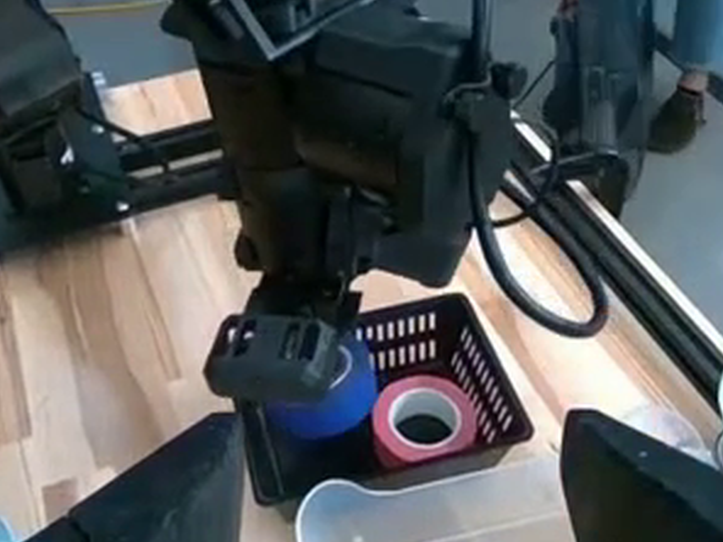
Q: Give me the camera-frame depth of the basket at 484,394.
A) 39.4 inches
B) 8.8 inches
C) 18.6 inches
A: C
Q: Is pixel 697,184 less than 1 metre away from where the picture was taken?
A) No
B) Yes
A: A
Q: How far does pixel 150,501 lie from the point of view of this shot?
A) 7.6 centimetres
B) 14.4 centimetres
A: A
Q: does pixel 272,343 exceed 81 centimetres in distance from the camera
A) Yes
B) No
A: B
